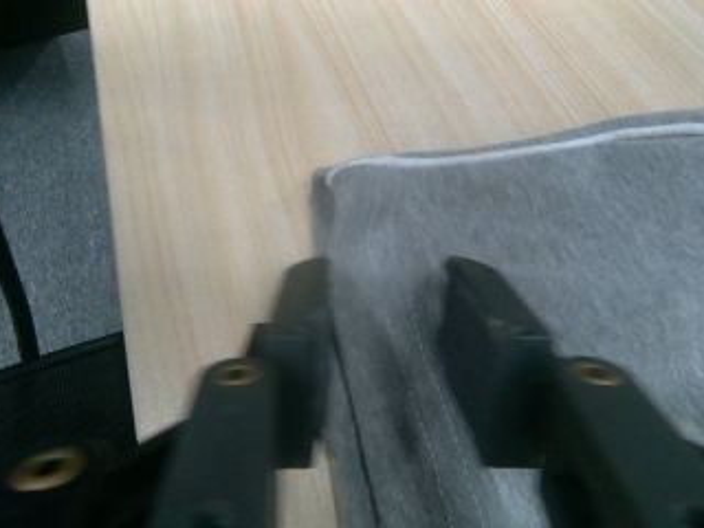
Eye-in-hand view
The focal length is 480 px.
Input: Estimate how far from the lens the surface at (425, 135) is. (in centimetres) Round it. Just the number.
Output: 15
Input: Give the depth of the surface at (146, 170) relative to the camera. (in centimetres) Round it. Just the number.
Output: 14
Input: What is the depth value of the surface at (504, 260) in centimetres? Round it. Just the number.
Output: 11
Input: Is the surface at (577, 218) less than 30 centimeters away from where the picture was taken? True or false?
Output: true
Input: Along the viewing direction, how far away is the surface at (383, 390) in centimetres? Round it. Just the number.
Output: 9
Input: Is the surface at (313, 430) out past 19 centimeters from the camera? True or false?
Output: false
Input: Compute the depth of the surface at (487, 75) in camera coordinates. (in centimetres) Round it. Just the number.
Output: 17
